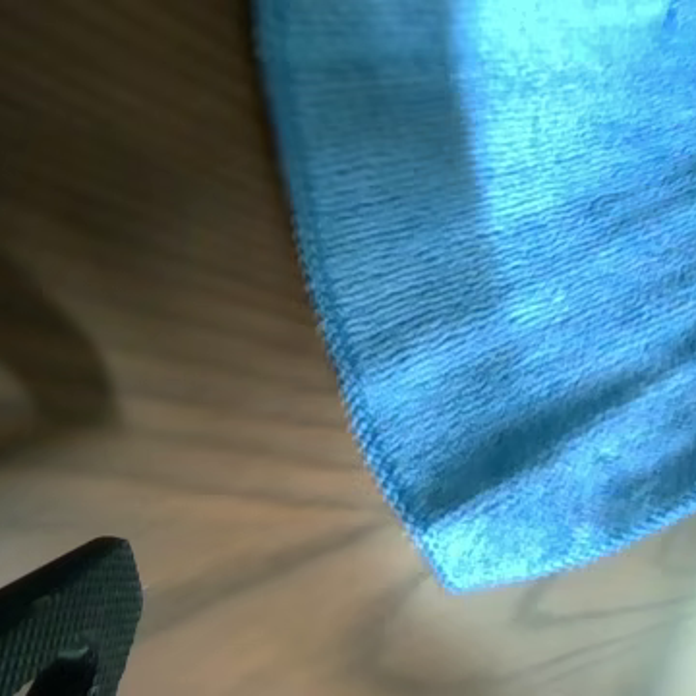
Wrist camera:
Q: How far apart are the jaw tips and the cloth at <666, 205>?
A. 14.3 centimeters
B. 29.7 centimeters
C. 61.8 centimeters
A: A
